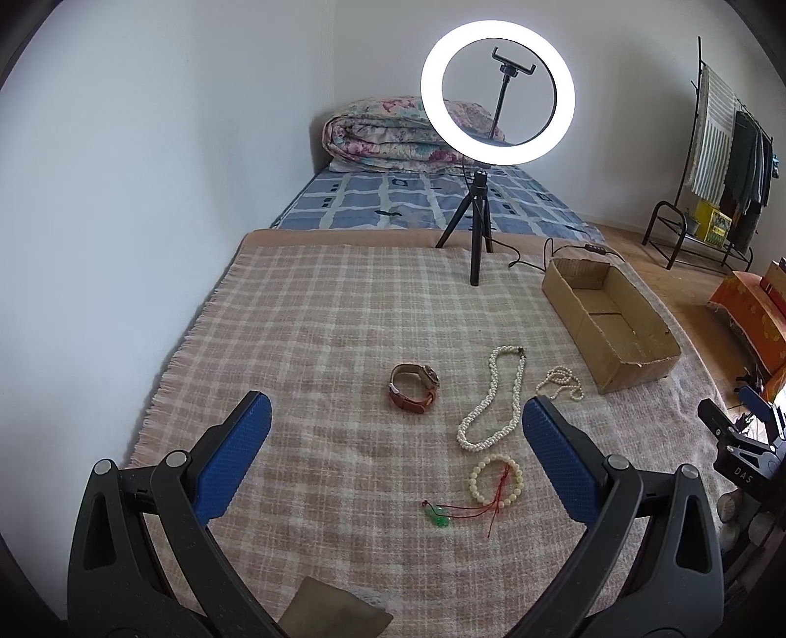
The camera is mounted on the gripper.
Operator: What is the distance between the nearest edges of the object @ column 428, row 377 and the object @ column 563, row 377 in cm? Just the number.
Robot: 13.6
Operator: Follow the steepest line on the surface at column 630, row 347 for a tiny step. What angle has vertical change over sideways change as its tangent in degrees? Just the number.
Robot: 8
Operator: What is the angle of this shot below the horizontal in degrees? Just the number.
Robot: 43
